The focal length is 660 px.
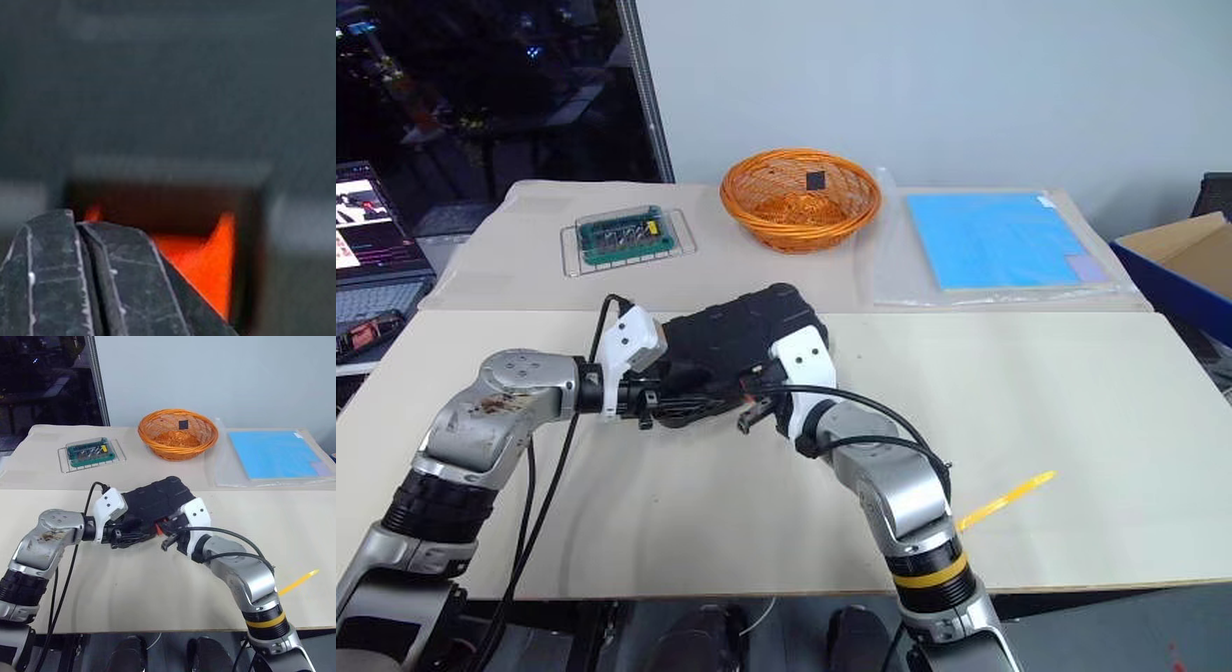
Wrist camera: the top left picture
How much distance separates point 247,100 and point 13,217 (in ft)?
0.166

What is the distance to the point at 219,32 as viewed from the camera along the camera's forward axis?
14.9 cm

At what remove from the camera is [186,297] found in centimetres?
7.6

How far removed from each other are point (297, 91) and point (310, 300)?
4.0 centimetres

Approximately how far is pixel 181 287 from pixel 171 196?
46 millimetres

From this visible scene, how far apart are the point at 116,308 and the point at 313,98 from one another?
0.251ft

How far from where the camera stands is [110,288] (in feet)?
0.240

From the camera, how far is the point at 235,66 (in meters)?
0.140

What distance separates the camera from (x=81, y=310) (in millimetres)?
68

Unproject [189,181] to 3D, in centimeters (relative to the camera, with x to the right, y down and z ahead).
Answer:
(0.3, 0.2, 12.1)

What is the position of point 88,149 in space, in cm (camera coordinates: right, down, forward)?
(-1.5, -0.4, 12.6)

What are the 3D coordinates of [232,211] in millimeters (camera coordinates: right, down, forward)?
(11, 8, 123)

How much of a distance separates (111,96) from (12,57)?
0.028m

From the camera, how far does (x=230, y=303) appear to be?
131 mm

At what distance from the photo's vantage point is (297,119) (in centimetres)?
13.0

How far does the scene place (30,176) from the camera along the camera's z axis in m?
0.122

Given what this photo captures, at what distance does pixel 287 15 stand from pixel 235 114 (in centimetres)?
3.3

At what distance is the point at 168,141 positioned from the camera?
0.127 m
